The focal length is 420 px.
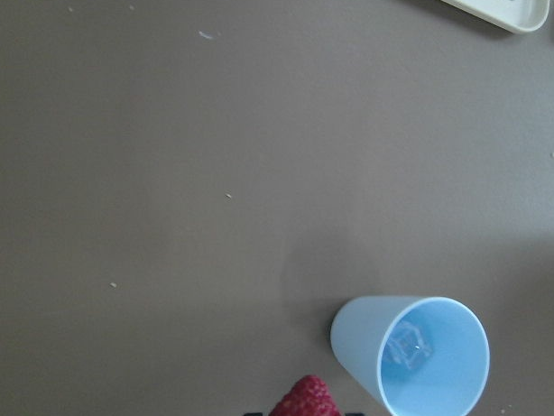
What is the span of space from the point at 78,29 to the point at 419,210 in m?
0.271

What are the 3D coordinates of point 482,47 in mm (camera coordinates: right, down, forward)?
(176, -138, 362)

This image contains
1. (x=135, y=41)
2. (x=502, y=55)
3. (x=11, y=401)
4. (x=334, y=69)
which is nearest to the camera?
(x=11, y=401)

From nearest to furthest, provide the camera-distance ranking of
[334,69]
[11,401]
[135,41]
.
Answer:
[11,401], [135,41], [334,69]

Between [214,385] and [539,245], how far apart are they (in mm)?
296

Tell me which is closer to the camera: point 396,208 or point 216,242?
point 216,242

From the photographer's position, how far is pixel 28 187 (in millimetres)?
249

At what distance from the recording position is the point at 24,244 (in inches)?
9.68

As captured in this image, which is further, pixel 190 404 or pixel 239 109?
pixel 239 109

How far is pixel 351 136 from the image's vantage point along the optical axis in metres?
0.317

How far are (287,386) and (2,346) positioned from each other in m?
0.177

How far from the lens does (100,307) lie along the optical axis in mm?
255

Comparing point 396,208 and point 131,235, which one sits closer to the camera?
point 131,235

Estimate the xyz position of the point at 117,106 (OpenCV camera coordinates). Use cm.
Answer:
(-10.2, -6.5, 26.8)

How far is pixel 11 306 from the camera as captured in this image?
9.49 inches

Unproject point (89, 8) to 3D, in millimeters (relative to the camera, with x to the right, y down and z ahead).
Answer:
(-119, -127, 267)

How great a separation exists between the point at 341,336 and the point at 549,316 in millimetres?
214

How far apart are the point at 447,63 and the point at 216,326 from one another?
0.278 metres

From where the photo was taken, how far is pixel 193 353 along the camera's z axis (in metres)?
0.270

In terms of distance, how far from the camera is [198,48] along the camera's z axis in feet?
0.941

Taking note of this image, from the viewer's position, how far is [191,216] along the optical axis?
27.6 centimetres

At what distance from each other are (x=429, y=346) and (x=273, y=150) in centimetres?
16.7

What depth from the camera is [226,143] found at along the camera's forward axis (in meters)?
0.288
